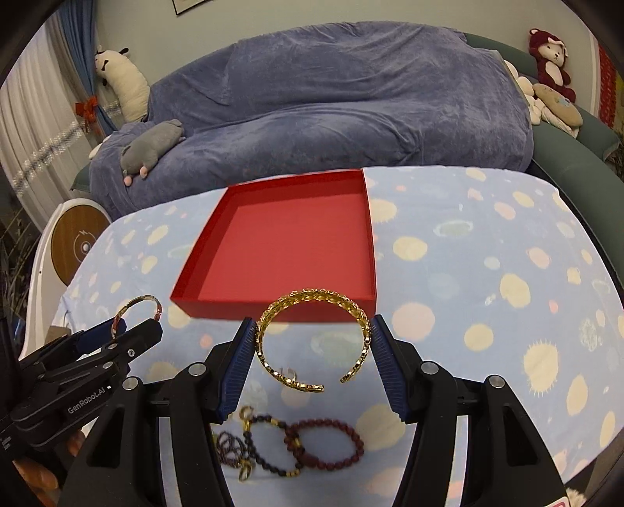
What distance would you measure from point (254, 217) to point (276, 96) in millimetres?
973

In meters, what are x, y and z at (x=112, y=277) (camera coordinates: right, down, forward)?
(-0.436, 0.033, 0.389)

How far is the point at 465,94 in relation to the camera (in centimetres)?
73.5

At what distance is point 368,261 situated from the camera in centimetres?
30.1

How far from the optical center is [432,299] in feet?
0.82

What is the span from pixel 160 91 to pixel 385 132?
1.50 metres

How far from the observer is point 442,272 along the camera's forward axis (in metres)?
0.27

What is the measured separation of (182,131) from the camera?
1.12 meters

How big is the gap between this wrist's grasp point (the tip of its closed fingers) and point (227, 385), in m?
0.07

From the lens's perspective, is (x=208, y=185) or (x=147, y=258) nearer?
(x=147, y=258)

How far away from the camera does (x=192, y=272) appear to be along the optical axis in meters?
0.30

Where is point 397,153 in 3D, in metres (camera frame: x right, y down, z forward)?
(0.309, -0.403, 0.788)

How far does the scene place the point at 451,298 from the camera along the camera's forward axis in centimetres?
24.3

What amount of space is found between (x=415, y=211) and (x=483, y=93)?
1019mm

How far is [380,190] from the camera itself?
15.65 inches

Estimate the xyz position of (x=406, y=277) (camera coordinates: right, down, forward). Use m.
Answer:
(0.111, 0.018, 0.275)

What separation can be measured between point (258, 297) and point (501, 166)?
1067 mm

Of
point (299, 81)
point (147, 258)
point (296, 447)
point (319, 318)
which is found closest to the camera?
point (296, 447)

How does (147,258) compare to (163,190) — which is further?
(163,190)

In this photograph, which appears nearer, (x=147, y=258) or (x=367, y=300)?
(x=367, y=300)

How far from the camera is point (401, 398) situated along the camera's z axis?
0.07 metres

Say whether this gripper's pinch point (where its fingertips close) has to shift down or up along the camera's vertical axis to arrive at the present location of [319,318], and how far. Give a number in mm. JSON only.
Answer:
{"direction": "down", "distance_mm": 22}

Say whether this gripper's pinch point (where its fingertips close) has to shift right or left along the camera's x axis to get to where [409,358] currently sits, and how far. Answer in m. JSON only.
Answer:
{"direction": "right", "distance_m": 0.033}

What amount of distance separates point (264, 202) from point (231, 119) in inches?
40.73

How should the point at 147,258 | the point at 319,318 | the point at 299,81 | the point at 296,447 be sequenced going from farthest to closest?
the point at 299,81 → the point at 147,258 → the point at 319,318 → the point at 296,447

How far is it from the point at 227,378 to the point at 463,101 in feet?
4.00

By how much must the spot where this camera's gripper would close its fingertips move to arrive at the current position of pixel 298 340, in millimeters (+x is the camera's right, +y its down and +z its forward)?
(-16, 47, 120)
